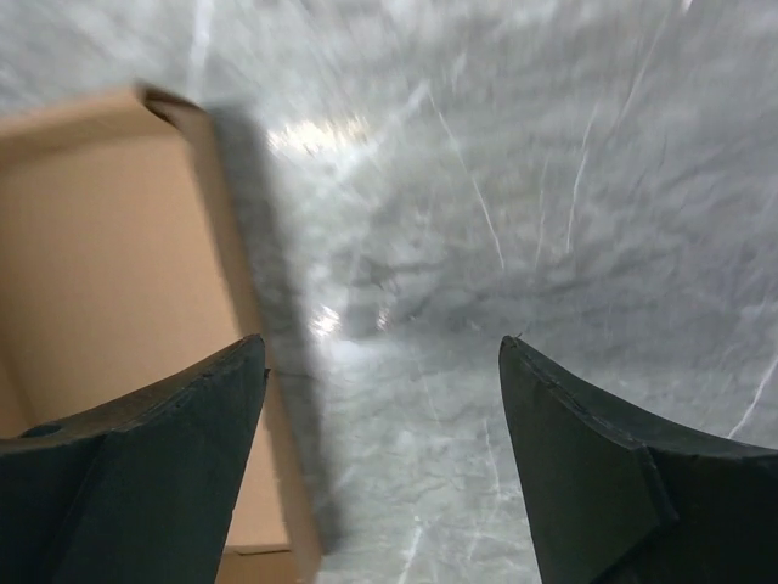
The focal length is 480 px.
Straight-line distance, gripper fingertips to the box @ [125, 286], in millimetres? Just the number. 122
